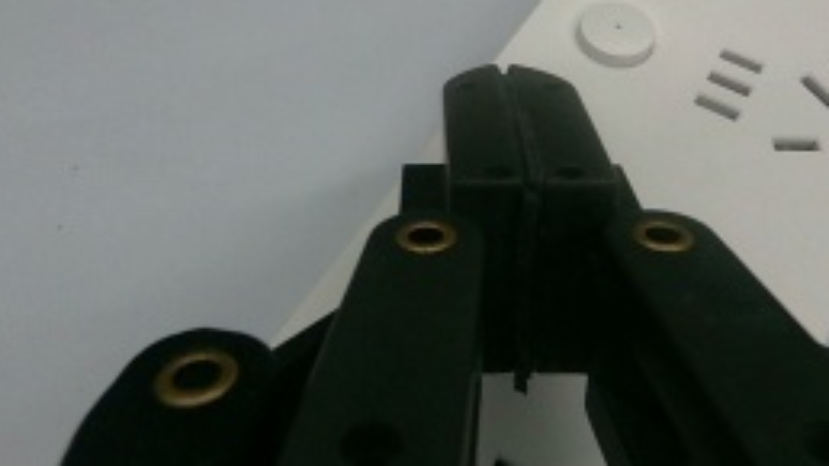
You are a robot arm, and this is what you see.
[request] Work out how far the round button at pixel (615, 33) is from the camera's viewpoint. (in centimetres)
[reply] Depth: 12.9 centimetres.
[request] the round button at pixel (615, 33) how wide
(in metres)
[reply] Probably around 0.014 metres.
